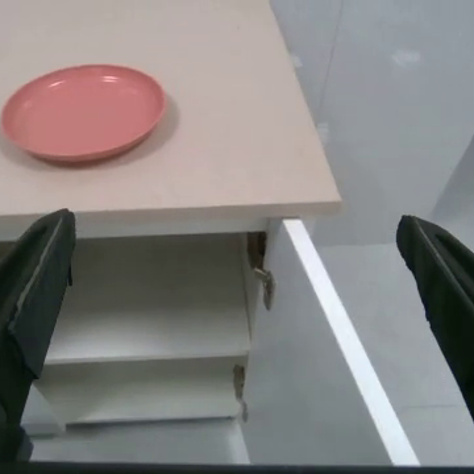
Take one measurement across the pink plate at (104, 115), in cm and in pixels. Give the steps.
Actual size ≈ 16.4 cm
Opposite edges: (1, 115), (162, 115)
Size in the image = 162 - 1 = 161 px
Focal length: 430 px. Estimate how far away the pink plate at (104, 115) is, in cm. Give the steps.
Depth = focal length * actual size / size in the image = 430 * 16.4 / 161 = 43.8 cm
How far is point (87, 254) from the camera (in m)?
0.790
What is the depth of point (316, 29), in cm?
87.7
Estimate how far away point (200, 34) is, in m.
0.577
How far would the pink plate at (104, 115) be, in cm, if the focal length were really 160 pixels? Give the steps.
Depth = focal length * actual size / size in the image = 160 * 16.4 / 161 = 16.3 cm
